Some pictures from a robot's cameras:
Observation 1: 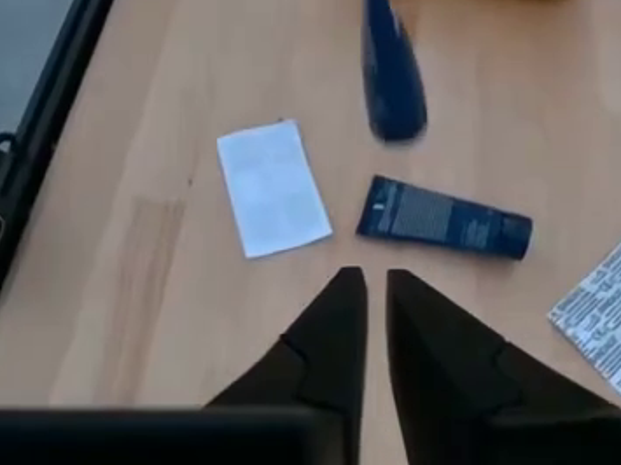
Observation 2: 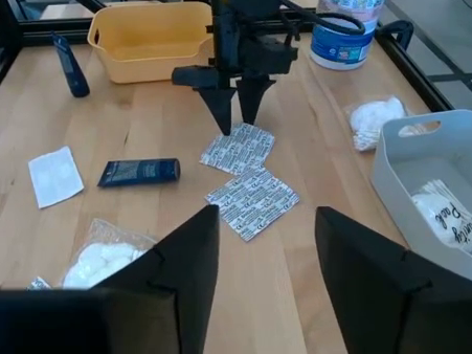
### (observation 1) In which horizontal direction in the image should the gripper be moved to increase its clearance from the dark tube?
Left

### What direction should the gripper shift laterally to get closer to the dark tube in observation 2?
Left

